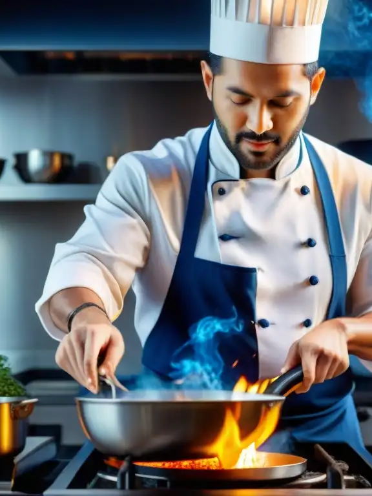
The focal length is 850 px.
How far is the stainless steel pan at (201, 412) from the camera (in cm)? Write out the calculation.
Edges: (76, 409), (299, 385)
True span ≈ 31.8 cm
Span in pixels = √((299 - 76)² + (409 - 385)²) = 224 px
Distance from the camera = focal length × true span / span in pixels = 850 × 31.8 / 224 = 120.7 cm
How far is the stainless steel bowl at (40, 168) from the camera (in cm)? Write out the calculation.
Edges: (13, 165), (73, 165)
True span ≈ 21.0 cm
Span in pixels = 73 - 13 = 60 px
Distance from the camera = focal length × true span / span in pixels = 850 × 21.0 / 60 = 297.5 cm
